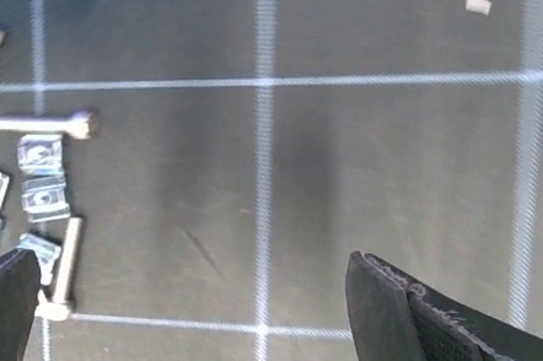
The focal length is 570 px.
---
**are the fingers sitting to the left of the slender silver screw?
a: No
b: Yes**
a

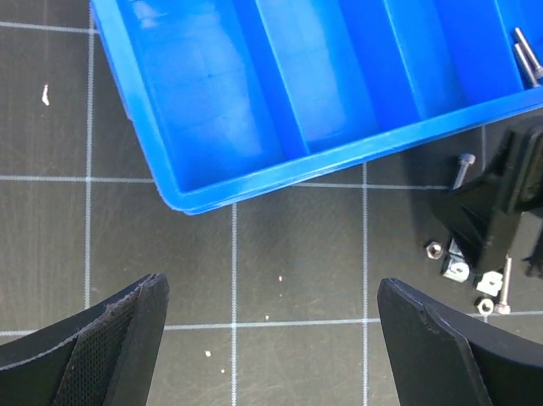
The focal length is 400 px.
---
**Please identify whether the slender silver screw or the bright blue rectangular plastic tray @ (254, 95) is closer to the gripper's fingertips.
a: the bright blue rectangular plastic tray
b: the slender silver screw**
a

